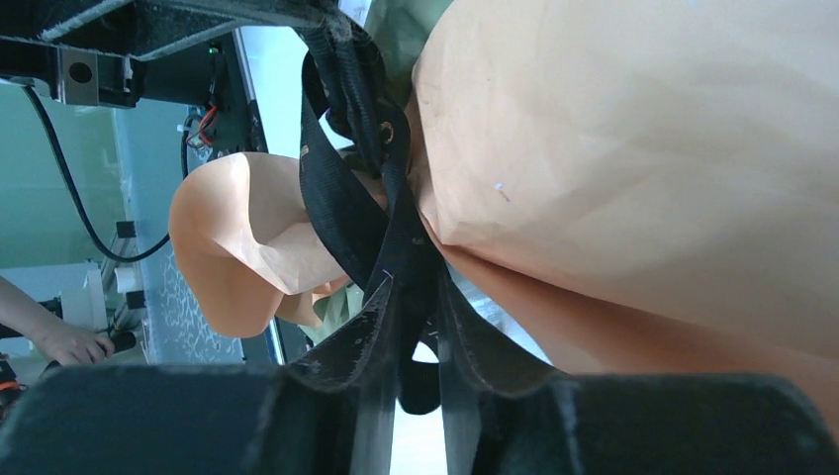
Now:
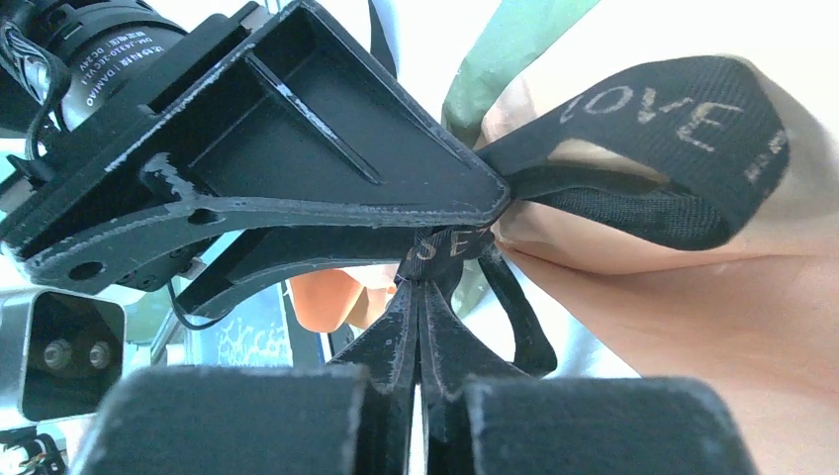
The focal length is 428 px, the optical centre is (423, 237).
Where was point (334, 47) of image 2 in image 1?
out of view
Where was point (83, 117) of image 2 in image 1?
out of view
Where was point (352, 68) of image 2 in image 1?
out of view
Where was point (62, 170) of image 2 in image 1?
out of view
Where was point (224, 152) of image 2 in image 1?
out of view
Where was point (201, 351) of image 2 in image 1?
[150, 280]
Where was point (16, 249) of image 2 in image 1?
out of view
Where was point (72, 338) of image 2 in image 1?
out of view
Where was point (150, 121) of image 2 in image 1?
out of view
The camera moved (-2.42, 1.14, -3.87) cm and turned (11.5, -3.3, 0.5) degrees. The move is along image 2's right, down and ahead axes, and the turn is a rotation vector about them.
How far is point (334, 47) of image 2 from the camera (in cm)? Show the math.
Match in image 1: out of view, so can't triangulate
Depth by eye ≈ 12.2 cm
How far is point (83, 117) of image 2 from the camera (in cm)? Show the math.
Match in image 1: out of view, so can't triangulate
Depth by eye ≈ 13.1 cm
